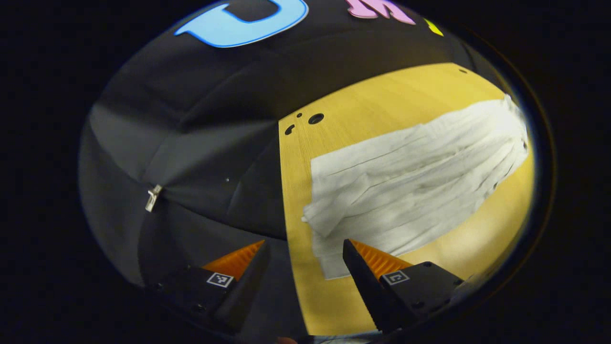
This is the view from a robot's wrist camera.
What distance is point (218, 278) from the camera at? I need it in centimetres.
5.5 cm
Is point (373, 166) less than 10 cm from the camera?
No
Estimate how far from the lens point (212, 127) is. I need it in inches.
17.8 in
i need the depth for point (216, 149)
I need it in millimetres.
490 mm
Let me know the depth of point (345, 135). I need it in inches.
14.1 in
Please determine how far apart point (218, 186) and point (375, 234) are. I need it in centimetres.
55.5 cm
